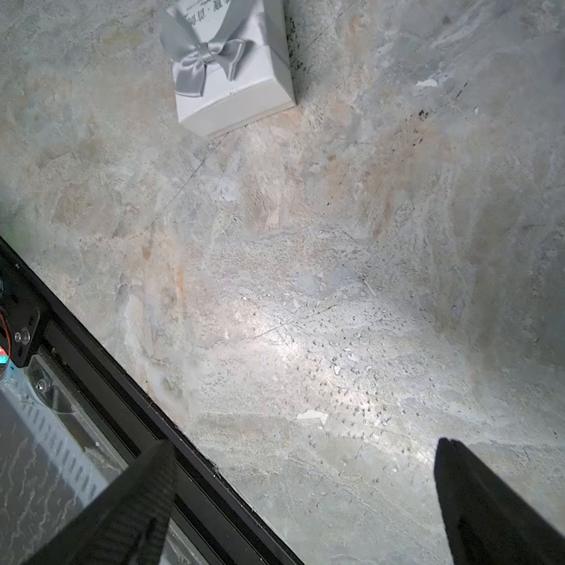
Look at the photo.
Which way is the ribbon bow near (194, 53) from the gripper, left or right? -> left
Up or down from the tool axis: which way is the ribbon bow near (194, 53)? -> up
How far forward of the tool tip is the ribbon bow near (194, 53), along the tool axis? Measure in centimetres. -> 19.0
